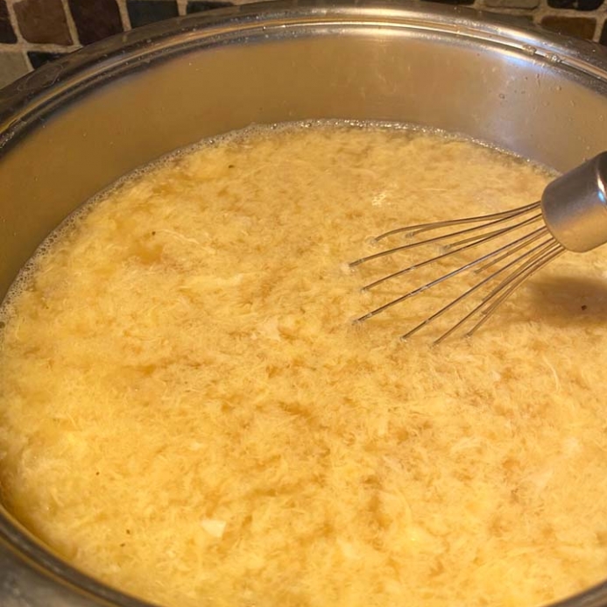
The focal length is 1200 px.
Query: What is the distance between the camera and the whisk wire @ 465,241?
a. 866 mm
b. 292 mm
c. 503 mm
d. 170 mm
Result: c
